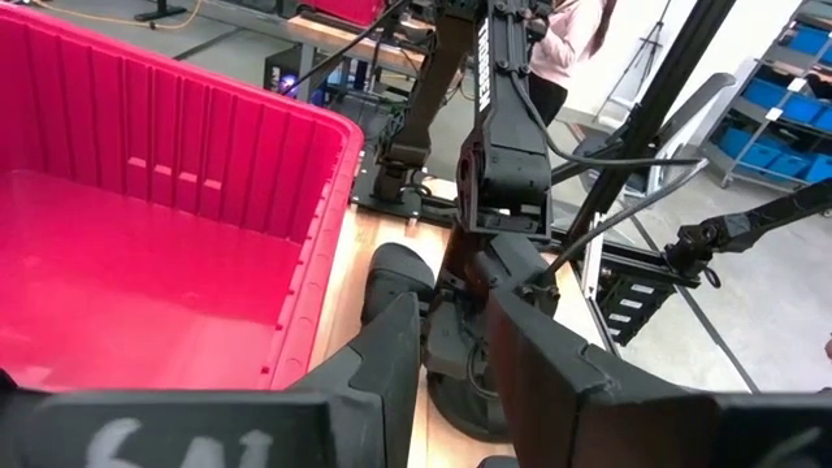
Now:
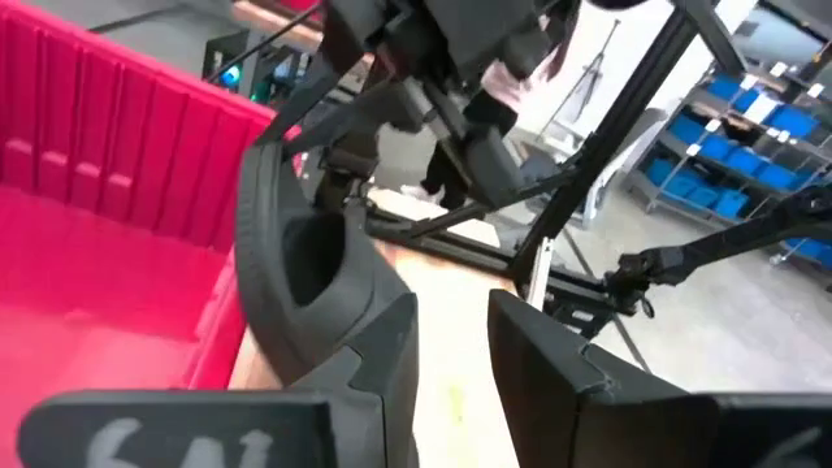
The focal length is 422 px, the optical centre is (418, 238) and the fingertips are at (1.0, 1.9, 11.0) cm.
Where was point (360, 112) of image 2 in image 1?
[414, 107]
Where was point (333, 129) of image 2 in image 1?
[389, 126]
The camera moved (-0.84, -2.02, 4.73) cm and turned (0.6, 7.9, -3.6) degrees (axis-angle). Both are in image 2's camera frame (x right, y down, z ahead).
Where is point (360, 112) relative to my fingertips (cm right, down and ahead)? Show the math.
In image 1: (414, 107)
Lens distortion: small
Corrected for the turn = (414, 107) rotated by (-0.6, -7.9, 3.6) degrees = (364, 109)
Disparity in x = 364 - 360 = 4 px, too small to triangulate
Estimated depth ≈ 20.7 cm
Right of the camera = (x - centre x) * depth / focal length = (360 - 418) * 20.7 / 422 = -2.8 cm
Down from the camera = (y - centre y) * depth / focal length = (112 - 238) * 20.7 / 422 = -6.2 cm
From the fingertips = (right, down, depth) - fingertips = (-2.8, -6.2, 20.7) - (1.0, 1.9, 11.0) = (-3.8, -8.1, 9.7) cm
Is that point where the fingertips would close? no
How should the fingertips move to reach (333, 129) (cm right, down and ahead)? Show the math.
In image 1: (389, 126)
Lens distortion: small
Corrected for the turn = (389, 126) rotated by (-0.6, -7.9, 3.6) degrees = (337, 125)
Disparity in x = 337 - 333 = 4 px, too small to triangulate
Estimated depth ≈ 21.2 cm
Right of the camera = (x - centre x) * depth / focal length = (333 - 418) * 21.2 / 422 = -4.3 cm
Down from the camera = (y - centre y) * depth / focal length = (129 - 238) * 21.2 / 422 = -5.5 cm
From the fingertips = (right, down, depth) - fingertips = (-4.3, -5.5, 21.2) - (1.0, 1.9, 11.0) = (-5.3, -7.4, 10.2) cm
Is that point where the fingertips would close? no
